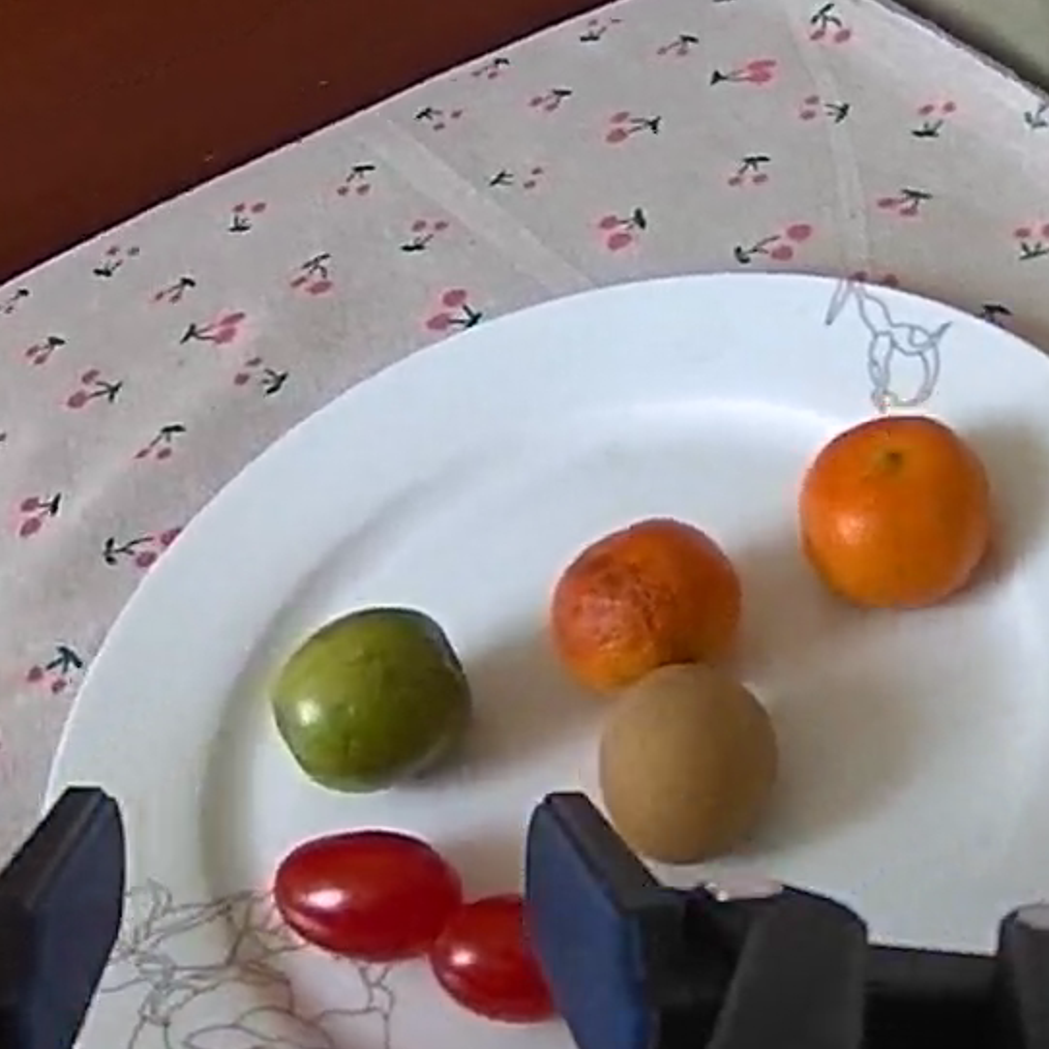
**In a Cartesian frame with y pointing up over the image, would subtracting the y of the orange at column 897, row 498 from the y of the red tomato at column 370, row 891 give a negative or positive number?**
negative

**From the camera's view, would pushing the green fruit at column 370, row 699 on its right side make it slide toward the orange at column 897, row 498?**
no

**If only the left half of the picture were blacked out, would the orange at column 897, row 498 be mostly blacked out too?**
no

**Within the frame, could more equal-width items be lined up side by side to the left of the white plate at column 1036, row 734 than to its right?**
yes

